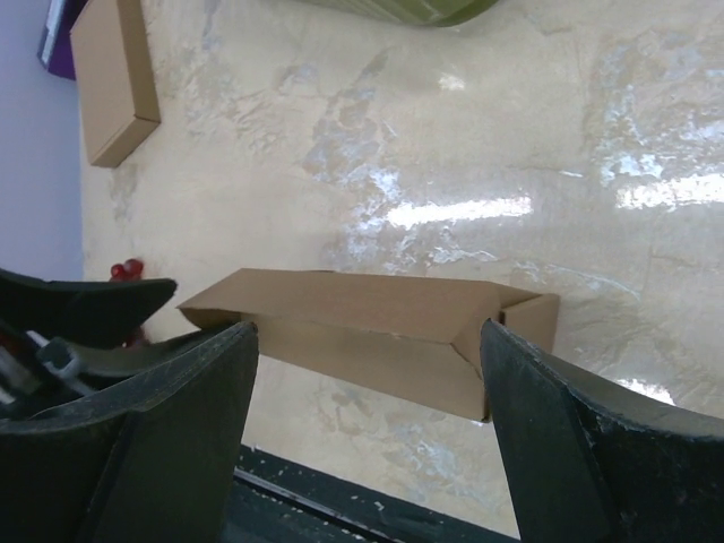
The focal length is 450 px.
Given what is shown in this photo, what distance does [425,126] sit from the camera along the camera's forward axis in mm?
311

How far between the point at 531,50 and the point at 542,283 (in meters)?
0.141

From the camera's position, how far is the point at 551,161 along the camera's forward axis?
261mm

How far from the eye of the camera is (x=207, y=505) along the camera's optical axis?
10.4cm

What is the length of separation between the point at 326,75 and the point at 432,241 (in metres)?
0.172

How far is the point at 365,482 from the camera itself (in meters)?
0.352

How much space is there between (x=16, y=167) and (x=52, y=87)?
138mm

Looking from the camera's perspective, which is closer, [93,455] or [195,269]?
[93,455]

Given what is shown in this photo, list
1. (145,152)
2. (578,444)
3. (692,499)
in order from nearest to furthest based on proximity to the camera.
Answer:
(692,499) < (578,444) < (145,152)

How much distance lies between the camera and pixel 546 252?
26.5cm

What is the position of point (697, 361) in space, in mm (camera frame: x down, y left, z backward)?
(42, -165, -222)

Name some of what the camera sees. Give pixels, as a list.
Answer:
- box (373, 328)

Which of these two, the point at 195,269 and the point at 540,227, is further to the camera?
the point at 195,269

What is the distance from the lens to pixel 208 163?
1.540 ft

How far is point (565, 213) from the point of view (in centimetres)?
25.8

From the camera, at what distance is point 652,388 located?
0.234m

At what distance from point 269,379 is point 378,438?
5.07 inches

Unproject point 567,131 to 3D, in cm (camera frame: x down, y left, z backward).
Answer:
(-8.5, -11.4, -25.6)
